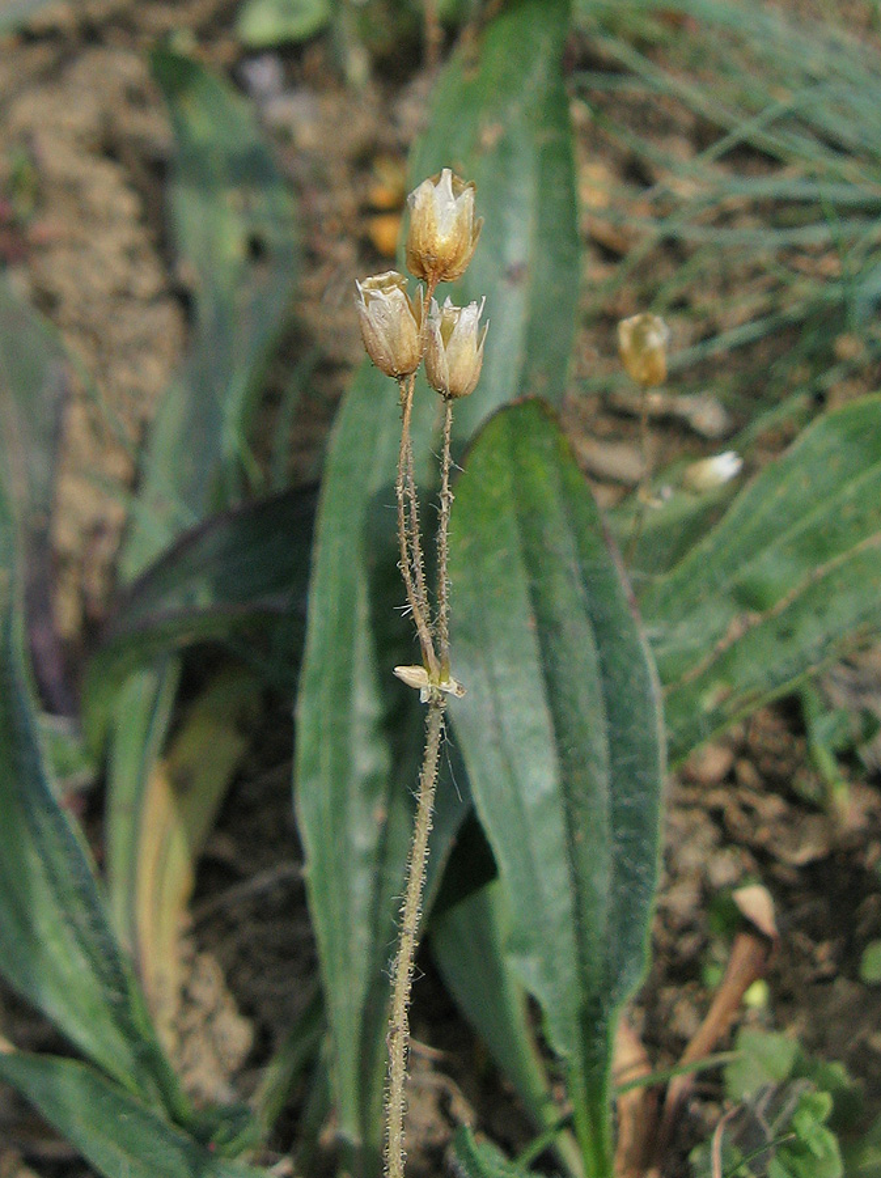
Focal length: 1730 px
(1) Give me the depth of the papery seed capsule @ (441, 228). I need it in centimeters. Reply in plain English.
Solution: The depth at the papery seed capsule @ (441, 228) is 8.2 centimetres.
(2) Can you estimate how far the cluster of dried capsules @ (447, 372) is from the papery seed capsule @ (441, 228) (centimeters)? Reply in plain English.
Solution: The distance from the papery seed capsule @ (441, 228) to the cluster of dried capsules @ (447, 372) is 0.7 centimetres.
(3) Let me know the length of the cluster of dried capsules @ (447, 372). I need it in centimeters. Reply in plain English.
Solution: Physically, the cluster of dried capsules @ (447, 372) is about 2.5 centimetres in length.
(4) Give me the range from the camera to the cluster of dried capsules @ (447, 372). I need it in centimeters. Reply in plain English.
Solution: The cluster of dried capsules @ (447, 372) sits 8.3 centimetres from the camera.
